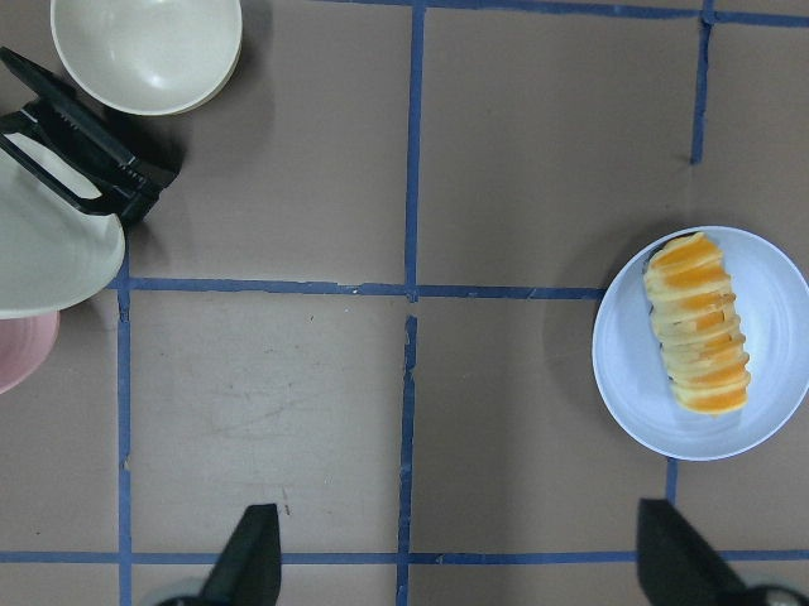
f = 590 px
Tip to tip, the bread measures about 0.149 metres.
